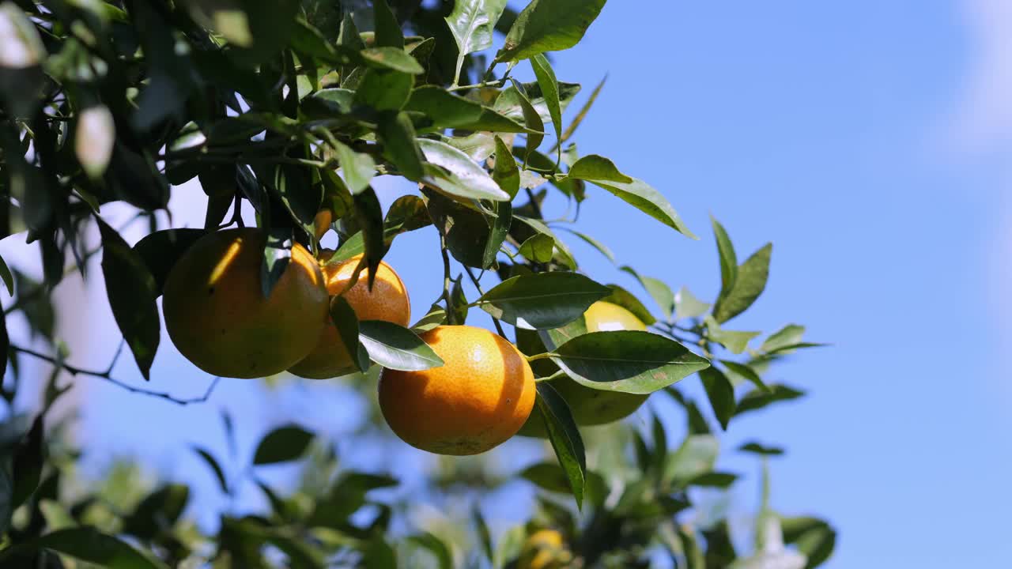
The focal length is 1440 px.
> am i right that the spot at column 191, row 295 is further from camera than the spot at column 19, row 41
Yes
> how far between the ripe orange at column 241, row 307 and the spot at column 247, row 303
It's about 0.3 centimeters.
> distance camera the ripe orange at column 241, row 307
66.3 centimeters.
